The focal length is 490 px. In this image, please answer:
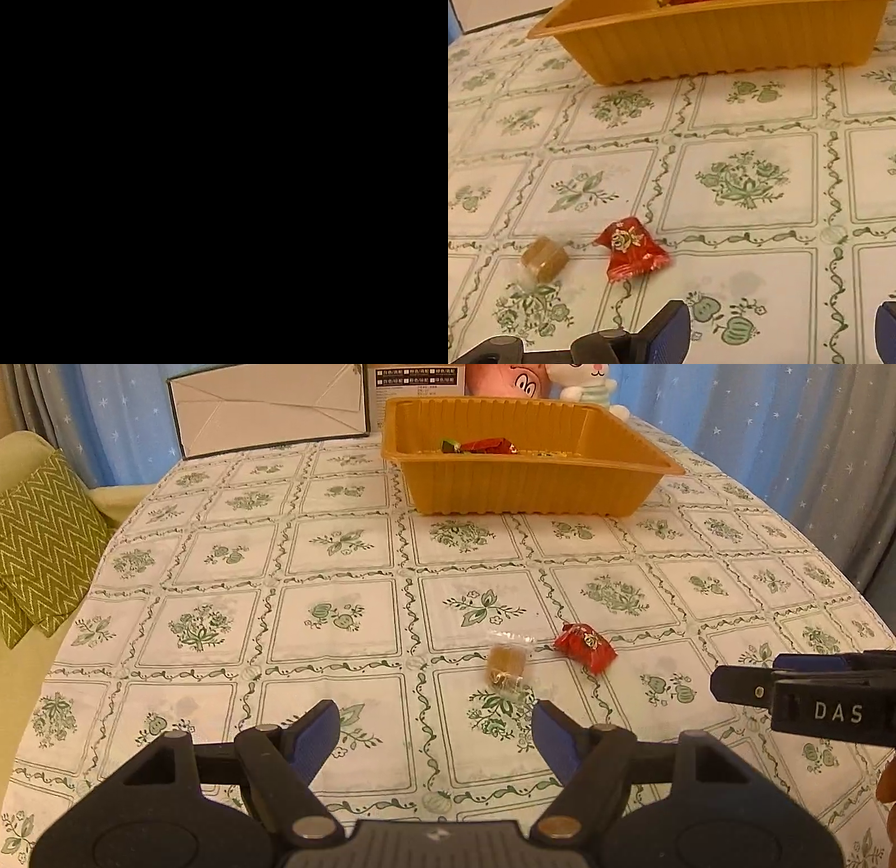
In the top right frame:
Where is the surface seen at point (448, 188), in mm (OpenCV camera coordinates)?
(-178, 4, 364)

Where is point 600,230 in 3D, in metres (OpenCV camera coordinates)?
(-0.041, 0.027, 0.279)

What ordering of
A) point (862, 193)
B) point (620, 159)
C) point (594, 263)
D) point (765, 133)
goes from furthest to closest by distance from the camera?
point (620, 159) > point (765, 133) > point (594, 263) > point (862, 193)

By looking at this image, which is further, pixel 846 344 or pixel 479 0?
pixel 479 0

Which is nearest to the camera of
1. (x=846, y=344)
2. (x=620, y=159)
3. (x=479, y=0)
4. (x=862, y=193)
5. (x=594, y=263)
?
(x=846, y=344)

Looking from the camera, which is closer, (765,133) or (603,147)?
(765,133)

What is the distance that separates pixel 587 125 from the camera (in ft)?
1.206

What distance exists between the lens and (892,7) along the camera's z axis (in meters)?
0.379

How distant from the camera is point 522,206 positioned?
0.319 metres

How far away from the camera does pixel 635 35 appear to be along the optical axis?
0.341 m

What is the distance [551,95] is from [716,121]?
171 millimetres

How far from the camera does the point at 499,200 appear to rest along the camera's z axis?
12.99 inches

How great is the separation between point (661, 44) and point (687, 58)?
23 mm

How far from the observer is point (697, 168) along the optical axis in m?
0.292

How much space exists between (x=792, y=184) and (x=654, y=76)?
164 mm

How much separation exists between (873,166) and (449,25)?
1.437 meters

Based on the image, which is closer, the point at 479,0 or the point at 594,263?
the point at 594,263

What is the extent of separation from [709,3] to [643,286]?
178 millimetres

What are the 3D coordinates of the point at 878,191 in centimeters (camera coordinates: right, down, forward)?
(10.5, 0.4, 23.8)

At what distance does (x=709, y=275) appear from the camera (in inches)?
9.11

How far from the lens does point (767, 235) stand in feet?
0.782

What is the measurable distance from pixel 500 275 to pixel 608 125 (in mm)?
137

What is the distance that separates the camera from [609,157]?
0.328 meters
